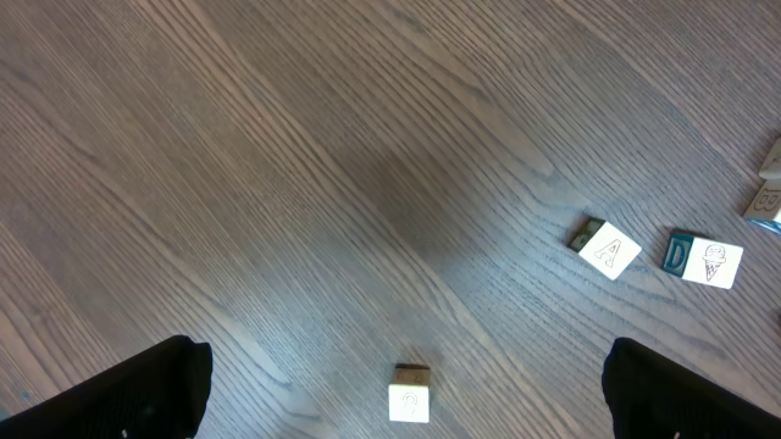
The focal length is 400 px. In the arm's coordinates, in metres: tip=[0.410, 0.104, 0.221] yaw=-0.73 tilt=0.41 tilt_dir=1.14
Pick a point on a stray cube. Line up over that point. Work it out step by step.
Stray cube: pixel (603, 245)
Where the gripper would land: (426, 244)
Gap right in the picture ~ 0.122 m
Gap up in the picture ~ 0.006 m
Picture right, in the arm's axes = (cos(yaw), sin(yaw)) = (cos(-0.73), sin(-0.73)) = (0.745, -0.667)
Picture up, in the arm's axes = (-sin(yaw), cos(yaw)) = (0.667, 0.745)
Move = gap right * picture right + gap up * picture up = 0.122 * (0.745, -0.667) + 0.006 * (0.667, 0.745) = (0.095, -0.077) m
New position = tip + move = (0.410, 0.104) + (0.095, -0.077) = (0.505, 0.027) m
Length of the move = sqrt(0.095**2 + (-0.077)**2) = 0.122 m
Already lined up (within 0.02 m)? 0.122 >= 0.02, so no
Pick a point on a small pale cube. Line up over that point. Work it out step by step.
Small pale cube: pixel (408, 389)
Where the gripper would land: (426, 244)
Gap right in the picture ~ -0.011 m
Gap up in the picture ~ -0.109 m
Picture right, in the arm's axes = (cos(yaw), sin(yaw)) = (cos(-0.73), sin(-0.73)) = (0.745, -0.667)
Picture up, in the arm's axes = (-sin(yaw), cos(yaw)) = (0.667, 0.745)
Move = gap right * picture right + gap up * picture up = -0.011 * (0.745, -0.667) + (-0.109) * (0.667, 0.745) = (-0.081, -0.074) m
New position = tip + move = (0.410, 0.104) + (-0.081, -0.074) = (0.329, 0.030) m
Length of the move = sqrt((-0.081)**2 + (-0.074)**2) = 0.110 m
Already lined up (within 0.02 m)? 0.110 >= 0.02, so no
